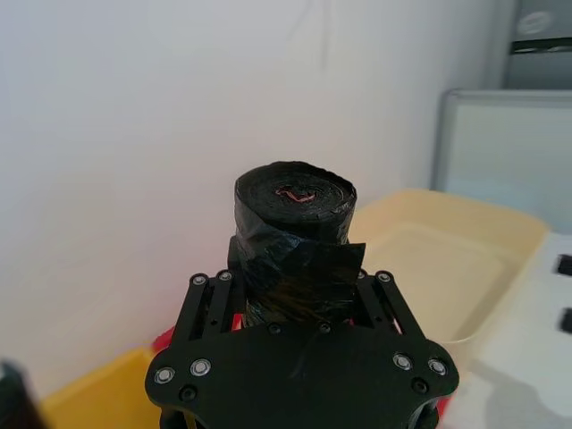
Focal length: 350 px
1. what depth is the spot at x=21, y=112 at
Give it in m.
0.273
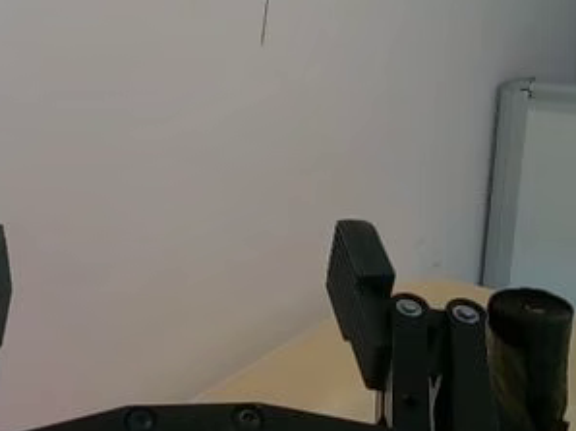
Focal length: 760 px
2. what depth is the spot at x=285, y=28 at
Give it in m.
0.608
